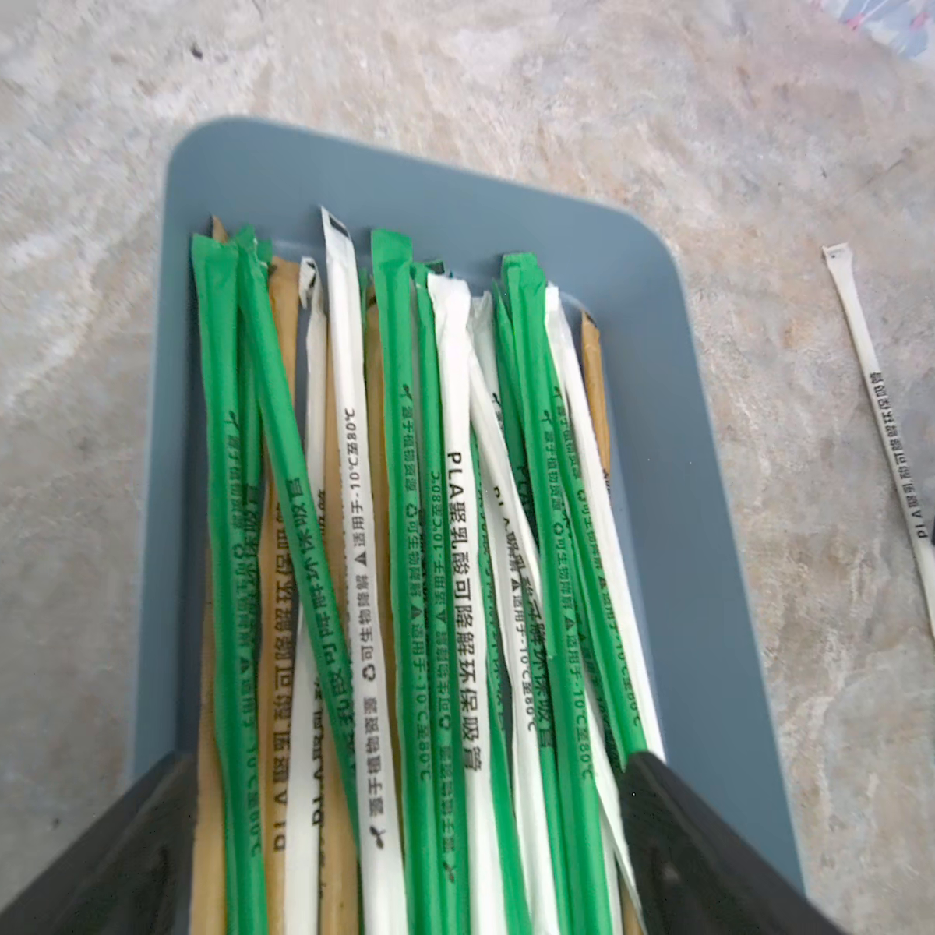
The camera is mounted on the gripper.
left or right of the jaws: the mid-worktop box located at (695, 410)
Answer:
Right
